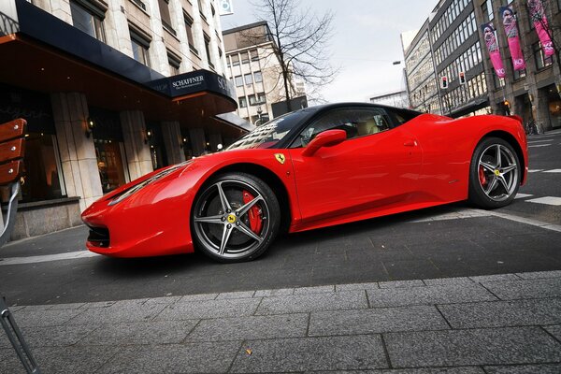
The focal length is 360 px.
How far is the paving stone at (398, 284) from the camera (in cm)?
208.2
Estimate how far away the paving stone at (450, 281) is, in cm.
202.9
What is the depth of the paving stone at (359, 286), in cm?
211.9
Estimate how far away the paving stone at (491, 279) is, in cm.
200.4
